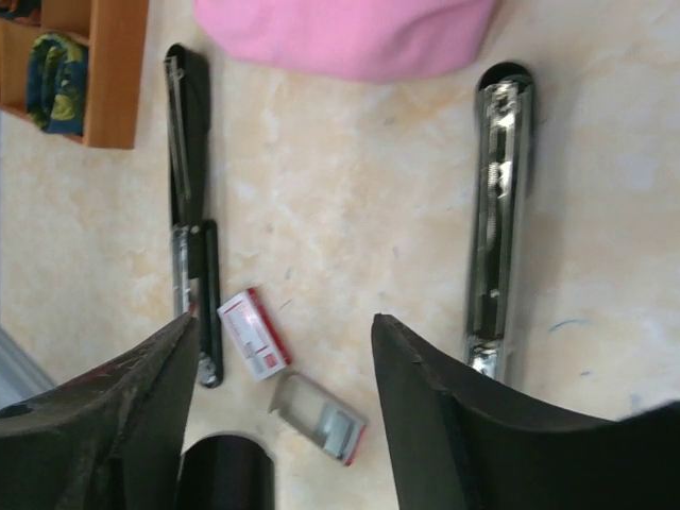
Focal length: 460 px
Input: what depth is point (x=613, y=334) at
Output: 10in
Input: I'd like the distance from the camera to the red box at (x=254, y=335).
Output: 14in
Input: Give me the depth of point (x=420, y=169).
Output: 11in
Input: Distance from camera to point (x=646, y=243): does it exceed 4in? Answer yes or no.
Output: yes
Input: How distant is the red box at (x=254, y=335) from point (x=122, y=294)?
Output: 8in
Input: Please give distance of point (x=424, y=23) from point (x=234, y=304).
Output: 9in
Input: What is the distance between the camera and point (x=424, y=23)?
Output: 9in
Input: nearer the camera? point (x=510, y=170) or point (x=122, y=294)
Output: point (x=510, y=170)
